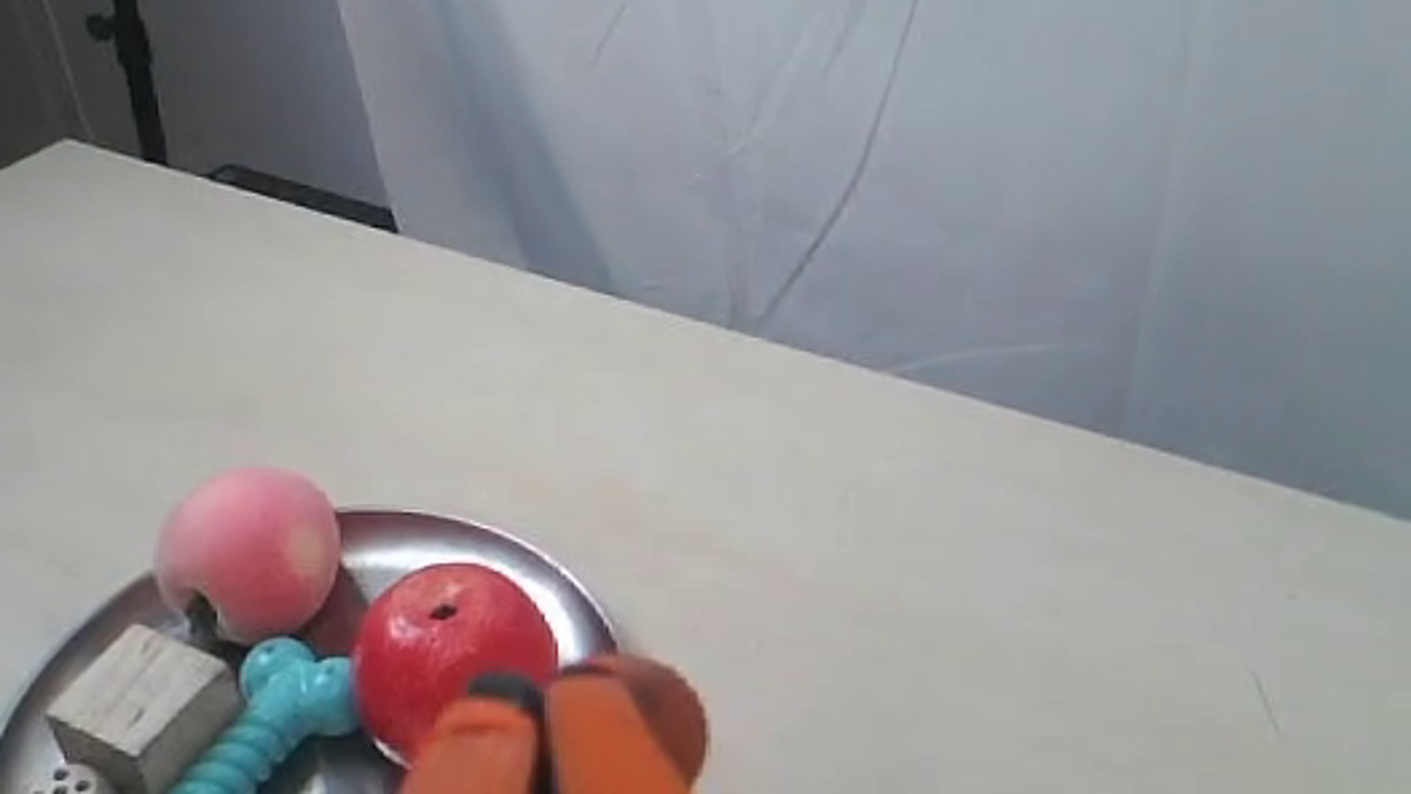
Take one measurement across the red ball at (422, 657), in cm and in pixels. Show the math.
Actual size ≈ 7.4 cm
Endpoints: (358, 696), (529, 595)
Size in pixels = sqrt((529 - 358)^2 + (696 - 595)^2) = 199 px
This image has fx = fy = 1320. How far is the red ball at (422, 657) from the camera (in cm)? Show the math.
Depth = focal length * actual size / size in pixels = 1320 * 7.4 / 199 = 49.1 cm
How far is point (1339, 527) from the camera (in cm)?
59.1
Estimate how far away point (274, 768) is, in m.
0.527
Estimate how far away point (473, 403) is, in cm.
73.1
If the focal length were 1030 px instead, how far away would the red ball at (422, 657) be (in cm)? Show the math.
Depth = focal length * actual size / size in pixels = 1030 * 7.4 / 199 = 38.3 cm
